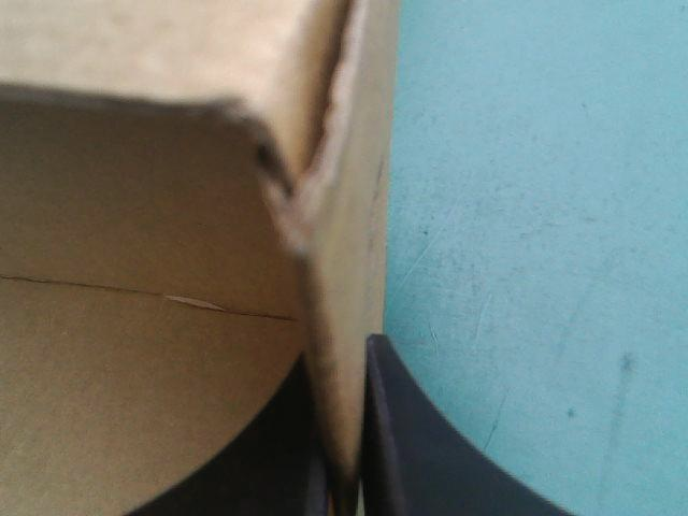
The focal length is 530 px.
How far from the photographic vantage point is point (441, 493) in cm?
6.4

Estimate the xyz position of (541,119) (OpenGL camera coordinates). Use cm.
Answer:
(11.4, 6.5, -30.6)

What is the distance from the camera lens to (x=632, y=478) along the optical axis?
24.8 centimetres

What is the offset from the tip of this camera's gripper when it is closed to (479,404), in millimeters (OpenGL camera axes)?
(67, -54, -144)

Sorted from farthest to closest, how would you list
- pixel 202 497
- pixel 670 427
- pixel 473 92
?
pixel 473 92, pixel 670 427, pixel 202 497

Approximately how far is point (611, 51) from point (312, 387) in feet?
0.994

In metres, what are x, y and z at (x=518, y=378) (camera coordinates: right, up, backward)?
(0.088, -0.073, -0.268)

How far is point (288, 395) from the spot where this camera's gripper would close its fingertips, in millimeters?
33

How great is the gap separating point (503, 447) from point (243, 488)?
22.8 cm

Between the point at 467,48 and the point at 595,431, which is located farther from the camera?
the point at 467,48

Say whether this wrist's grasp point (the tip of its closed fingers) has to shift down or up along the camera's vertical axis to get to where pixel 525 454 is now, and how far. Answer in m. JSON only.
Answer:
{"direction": "down", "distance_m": 0.074}

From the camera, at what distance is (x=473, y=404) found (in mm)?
267

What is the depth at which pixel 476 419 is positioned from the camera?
265mm

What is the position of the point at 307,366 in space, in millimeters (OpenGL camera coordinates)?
(-6, -25, -100)

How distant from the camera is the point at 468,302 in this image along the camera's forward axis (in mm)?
282

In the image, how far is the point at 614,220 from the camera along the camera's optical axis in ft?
0.931

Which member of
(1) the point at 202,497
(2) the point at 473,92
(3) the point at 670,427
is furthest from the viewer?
(2) the point at 473,92

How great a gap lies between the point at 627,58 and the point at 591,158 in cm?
6.7

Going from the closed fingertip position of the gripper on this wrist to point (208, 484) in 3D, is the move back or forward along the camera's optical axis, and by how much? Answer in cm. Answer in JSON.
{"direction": "back", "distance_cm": 5.7}

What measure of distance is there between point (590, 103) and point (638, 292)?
4.31 inches

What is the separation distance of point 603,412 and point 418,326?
0.096m

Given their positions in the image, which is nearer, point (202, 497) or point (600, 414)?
point (202, 497)

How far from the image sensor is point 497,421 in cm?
26.3

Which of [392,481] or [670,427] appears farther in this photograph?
[670,427]

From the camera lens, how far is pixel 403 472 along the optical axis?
0.227 feet

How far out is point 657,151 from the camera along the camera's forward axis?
29.1cm

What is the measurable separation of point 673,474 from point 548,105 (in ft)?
0.649
